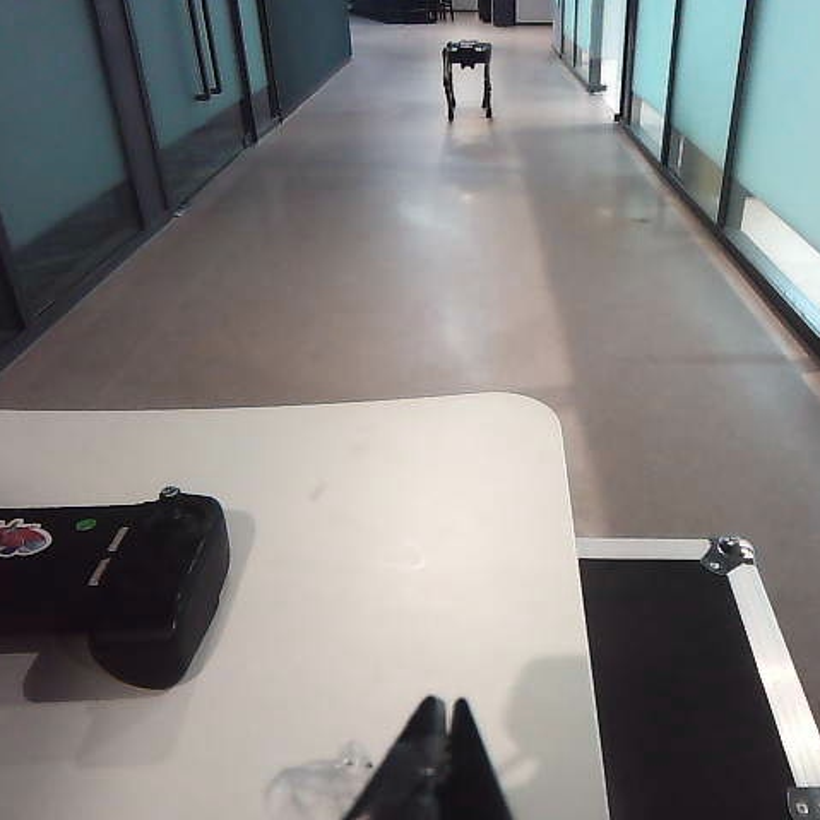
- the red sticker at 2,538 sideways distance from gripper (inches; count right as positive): -10
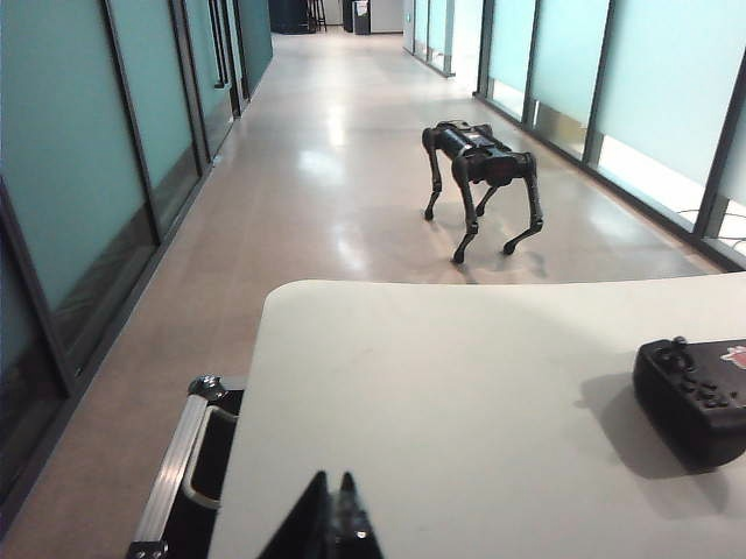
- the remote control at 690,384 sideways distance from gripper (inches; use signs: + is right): 9
